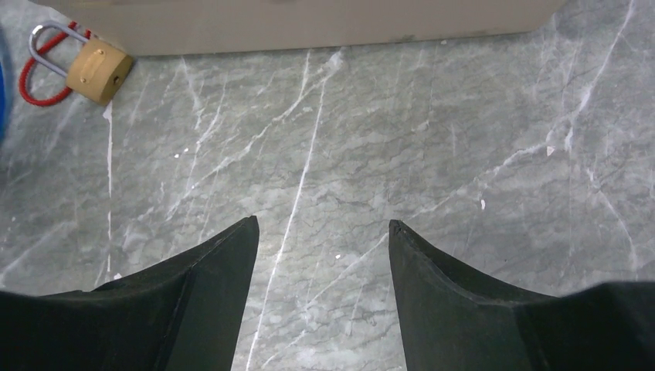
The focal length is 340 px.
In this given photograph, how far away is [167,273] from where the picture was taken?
0.09 metres

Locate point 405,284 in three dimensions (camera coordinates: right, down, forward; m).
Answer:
(0.024, 0.033, 0.111)

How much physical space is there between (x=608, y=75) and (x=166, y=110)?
0.41m

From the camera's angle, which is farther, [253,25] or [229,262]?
[253,25]

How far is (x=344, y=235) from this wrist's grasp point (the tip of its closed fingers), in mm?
142

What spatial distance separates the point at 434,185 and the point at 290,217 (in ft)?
0.42

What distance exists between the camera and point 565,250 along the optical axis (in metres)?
0.27

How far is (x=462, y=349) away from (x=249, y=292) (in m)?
0.25

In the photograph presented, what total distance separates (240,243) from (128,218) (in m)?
0.25

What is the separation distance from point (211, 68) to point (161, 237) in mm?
170

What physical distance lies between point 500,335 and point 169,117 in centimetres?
34.5

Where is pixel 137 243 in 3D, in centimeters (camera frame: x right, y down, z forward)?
(-18.0, 5.5, 30.6)

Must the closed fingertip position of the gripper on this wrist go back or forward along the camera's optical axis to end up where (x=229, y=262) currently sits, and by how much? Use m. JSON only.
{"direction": "back", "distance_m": 0.040}

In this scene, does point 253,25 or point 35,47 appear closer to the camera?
point 253,25

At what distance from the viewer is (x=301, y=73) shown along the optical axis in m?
0.32

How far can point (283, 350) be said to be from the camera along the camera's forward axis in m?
0.28

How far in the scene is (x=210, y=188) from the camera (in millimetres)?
309

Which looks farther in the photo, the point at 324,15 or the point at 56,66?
the point at 56,66

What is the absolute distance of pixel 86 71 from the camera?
32.6cm

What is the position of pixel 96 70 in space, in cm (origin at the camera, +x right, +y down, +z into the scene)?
(-23.2, -11.1, 32.5)

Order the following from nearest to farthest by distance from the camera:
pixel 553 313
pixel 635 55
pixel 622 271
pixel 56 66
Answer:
pixel 553 313, pixel 622 271, pixel 635 55, pixel 56 66

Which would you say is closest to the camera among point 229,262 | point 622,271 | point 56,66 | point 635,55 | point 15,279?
point 229,262

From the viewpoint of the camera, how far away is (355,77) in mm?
314

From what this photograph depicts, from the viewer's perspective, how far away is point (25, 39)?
363 mm

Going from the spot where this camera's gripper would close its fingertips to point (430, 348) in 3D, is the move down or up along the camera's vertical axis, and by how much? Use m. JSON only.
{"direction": "down", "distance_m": 0.022}

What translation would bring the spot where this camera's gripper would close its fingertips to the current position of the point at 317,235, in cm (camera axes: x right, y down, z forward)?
(-0.8, 2.6, 14.1)

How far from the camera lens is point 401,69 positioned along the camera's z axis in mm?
310
